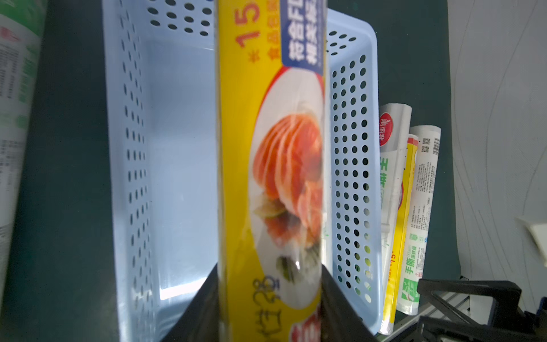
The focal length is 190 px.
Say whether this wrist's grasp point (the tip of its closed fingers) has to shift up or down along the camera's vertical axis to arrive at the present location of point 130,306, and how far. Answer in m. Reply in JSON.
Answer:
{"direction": "down", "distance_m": 0.042}

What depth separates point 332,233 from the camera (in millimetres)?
279

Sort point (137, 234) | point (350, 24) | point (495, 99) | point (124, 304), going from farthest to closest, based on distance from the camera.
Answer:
point (495, 99)
point (350, 24)
point (137, 234)
point (124, 304)

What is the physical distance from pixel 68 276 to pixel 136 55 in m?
0.199

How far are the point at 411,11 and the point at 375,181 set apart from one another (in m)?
0.385

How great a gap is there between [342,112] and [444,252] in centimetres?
44.0

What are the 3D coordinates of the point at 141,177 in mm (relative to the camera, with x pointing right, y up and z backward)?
(-115, -9, -170)

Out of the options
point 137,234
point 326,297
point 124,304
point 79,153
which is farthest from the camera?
point 79,153

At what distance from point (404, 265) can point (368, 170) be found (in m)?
0.207

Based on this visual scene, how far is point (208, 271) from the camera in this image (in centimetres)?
22.4

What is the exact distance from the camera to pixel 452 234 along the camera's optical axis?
1.514 ft

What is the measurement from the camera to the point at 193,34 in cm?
20.3

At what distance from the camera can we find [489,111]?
410mm

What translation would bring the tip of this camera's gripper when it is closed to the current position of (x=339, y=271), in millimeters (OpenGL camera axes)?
(97, -89, -176)

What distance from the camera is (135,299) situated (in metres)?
0.144

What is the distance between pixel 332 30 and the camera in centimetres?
21.1

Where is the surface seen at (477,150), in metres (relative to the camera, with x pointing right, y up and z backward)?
(0.464, 0.033, -0.428)

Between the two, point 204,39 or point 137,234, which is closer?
point 137,234

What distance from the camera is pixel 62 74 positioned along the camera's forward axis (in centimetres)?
17.5

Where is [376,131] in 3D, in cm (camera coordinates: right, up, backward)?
(12.4, 3.8, -22.5)

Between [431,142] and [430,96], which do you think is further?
[430,96]

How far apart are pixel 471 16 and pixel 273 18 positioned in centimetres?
62.5

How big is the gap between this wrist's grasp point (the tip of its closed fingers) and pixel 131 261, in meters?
0.112

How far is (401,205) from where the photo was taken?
12.43 inches

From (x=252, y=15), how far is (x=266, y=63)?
0.014 m

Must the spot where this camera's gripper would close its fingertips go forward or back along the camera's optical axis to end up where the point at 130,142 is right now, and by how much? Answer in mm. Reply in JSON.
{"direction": "forward", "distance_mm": 51}

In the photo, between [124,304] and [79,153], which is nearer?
[124,304]
